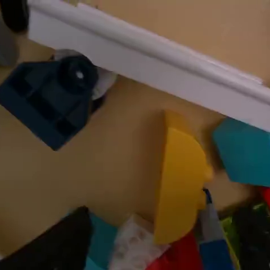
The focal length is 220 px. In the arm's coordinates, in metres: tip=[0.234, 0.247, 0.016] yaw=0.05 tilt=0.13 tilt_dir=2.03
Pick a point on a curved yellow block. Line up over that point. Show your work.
Curved yellow block: pixel (180, 182)
Spot straight below the gripper: (165, 201)
Offset right in the picture ≈ 0.007 m
Offset up in the picture ≈ 0.011 m
Picture right, in the arm's axes = (cos(yaw), sin(yaw)) = (cos(0.05), sin(0.05)) = (0.999, 0.050)
Picture up, in the arm's axes = (-sin(yaw), cos(yaw)) = (-0.050, 0.999)
Move = offset right * picture right + offset up * picture up = 0.007 * (0.999, 0.050) + 0.011 * (-0.050, 0.999) = (0.006, 0.011) m
Goal = tip + move = (0.234, 0.247) + (0.006, 0.011) = (0.240, 0.258) m
Distance to move = sqrt(0.006^2 + 0.011^2) = 0.013 m
Lined up to begin with (within 0.02 m)? 0.013 < 0.02, so yes
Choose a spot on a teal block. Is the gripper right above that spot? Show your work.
Teal block: pixel (251, 150)
Spot straight below the gripper: (165, 201)
Offset right in the picture ≈ 0.040 m
Offset up in the picture ≈ 0.023 m
Picture right, in the arm's axes = (cos(yaw), sin(yaw)) = (cos(0.05), sin(0.05)) = (0.999, 0.050)
Picture up, in the arm's axes = (-sin(yaw), cos(yaw)) = (-0.050, 0.999)
Move = offset right * picture right + offset up * picture up = 0.040 * (0.999, 0.050) + 0.023 * (-0.050, 0.999) = (0.039, 0.025) m
Goal = tip + move = (0.234, 0.247) + (0.039, 0.025) = (0.273, 0.272) m
Distance to move = sqrt(0.039^2 + 0.025^2) = 0.046 m
Lined up (within 0.02 m)? 0.046 >= 0.02, so no
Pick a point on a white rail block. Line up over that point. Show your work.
White rail block: pixel (158, 63)
Spot straight below the gripper: (165, 201)
Offset right in the picture ≈ -0.002 m
Offset up in the picture ≈ 0.063 m
Picture right, in the arm's axes = (cos(yaw), sin(yaw)) = (cos(0.05), sin(0.05)) = (0.999, 0.050)
Picture up, in the arm's axes = (-sin(yaw), cos(yaw)) = (-0.050, 0.999)
Move = offset right * picture right + offset up * picture up = -0.002 * (0.999, 0.050) + 0.063 * (-0.050, 0.999) = (-0.005, 0.063) m
Goal = tip + move = (0.234, 0.247) + (-0.005, 0.063) = (0.229, 0.310) m
Distance to move = sqrt((-0.005)^2 + 0.063^2) = 0.063 m
Lined up to begin with (within 0.02 m)? 0.063 >= 0.02, so no
